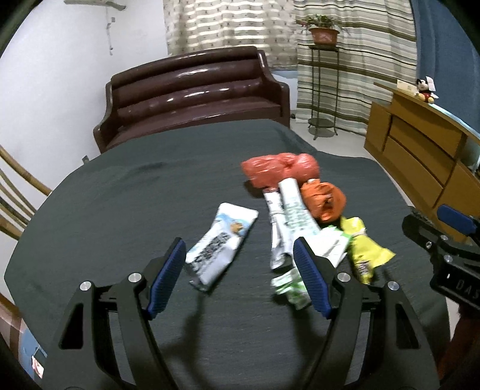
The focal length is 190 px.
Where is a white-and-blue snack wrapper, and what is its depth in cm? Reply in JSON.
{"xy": [223, 240], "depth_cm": 16.2}
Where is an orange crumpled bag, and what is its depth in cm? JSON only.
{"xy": [322, 199], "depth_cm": 17.1}
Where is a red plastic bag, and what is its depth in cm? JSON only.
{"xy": [279, 169], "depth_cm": 21.7}
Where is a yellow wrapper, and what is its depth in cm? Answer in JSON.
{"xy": [364, 249], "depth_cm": 12.9}
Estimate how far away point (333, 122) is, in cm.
170.3
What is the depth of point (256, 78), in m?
1.81
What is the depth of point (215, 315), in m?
0.12
